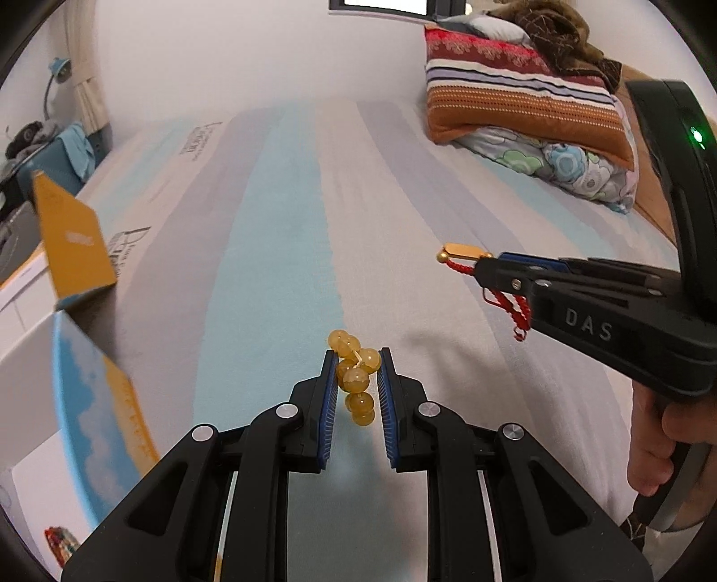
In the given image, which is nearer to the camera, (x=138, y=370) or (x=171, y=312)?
(x=138, y=370)

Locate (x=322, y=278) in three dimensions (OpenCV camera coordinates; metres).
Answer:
(-0.039, -0.017, 0.308)

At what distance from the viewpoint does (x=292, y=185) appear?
1.546 feet

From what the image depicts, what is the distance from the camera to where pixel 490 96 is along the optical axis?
528 mm

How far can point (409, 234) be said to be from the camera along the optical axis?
377mm

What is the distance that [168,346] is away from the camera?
0.232m

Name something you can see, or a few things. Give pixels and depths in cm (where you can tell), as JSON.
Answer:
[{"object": "striped bed sheet", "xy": [278, 268], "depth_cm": 31.8}, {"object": "amber bead bracelet", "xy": [354, 376]}]

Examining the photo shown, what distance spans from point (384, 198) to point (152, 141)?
2.894ft

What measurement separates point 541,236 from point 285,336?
0.450 meters

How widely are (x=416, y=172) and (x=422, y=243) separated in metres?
0.263

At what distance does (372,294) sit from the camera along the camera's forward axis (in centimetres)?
29.2

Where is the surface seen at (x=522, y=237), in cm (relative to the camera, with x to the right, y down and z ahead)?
(27.8, -9.5, 39.7)

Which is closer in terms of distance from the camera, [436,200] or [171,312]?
[171,312]

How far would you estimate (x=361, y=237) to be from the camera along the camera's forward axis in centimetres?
36.7

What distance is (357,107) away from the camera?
2.649 ft

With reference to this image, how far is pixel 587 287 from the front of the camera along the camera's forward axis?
0.253ft

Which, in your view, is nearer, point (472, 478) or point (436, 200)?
point (472, 478)

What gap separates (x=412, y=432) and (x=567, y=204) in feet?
2.469
